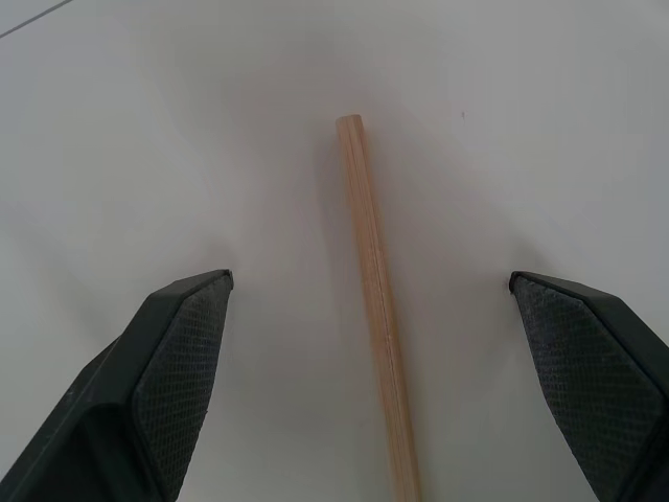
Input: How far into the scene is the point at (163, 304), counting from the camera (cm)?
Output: 7.1 centimetres.
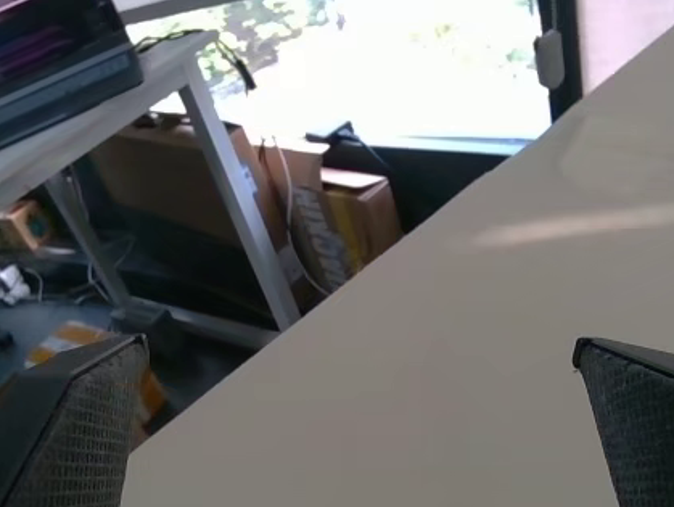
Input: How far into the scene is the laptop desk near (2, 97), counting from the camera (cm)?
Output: 106.7 centimetres.
